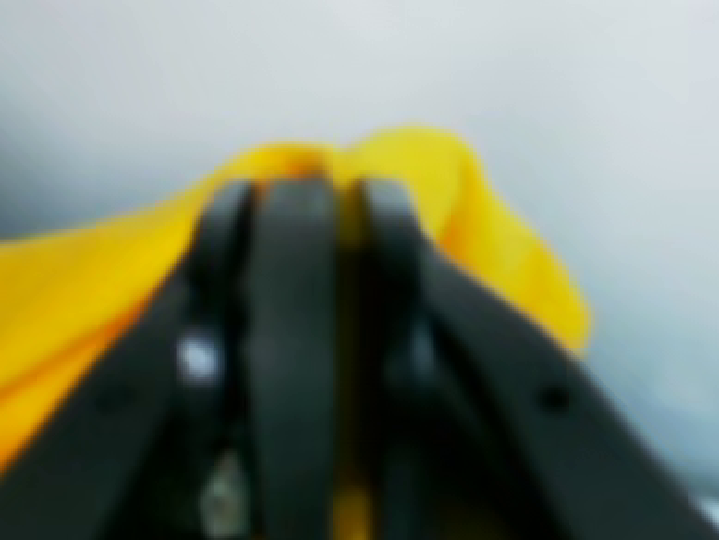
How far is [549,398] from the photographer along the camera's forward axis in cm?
8.4

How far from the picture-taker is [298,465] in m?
0.092

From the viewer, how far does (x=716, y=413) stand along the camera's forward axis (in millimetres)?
642

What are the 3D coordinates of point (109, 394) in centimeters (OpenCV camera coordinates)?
(-2.1, 1.1, 8.4)

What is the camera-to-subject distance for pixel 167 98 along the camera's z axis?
1.925ft

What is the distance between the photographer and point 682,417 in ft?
2.120

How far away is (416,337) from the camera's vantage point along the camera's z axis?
91mm

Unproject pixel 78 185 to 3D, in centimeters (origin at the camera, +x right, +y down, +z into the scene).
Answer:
(-17.6, -5.2, 63.2)

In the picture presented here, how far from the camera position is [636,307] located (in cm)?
60.5

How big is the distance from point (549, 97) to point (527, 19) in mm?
44

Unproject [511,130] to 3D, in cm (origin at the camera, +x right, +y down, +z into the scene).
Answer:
(8.2, -7.5, 55.7)

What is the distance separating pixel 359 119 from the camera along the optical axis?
0.570 meters

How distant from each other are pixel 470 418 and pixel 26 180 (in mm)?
599

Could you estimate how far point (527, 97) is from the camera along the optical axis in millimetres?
545
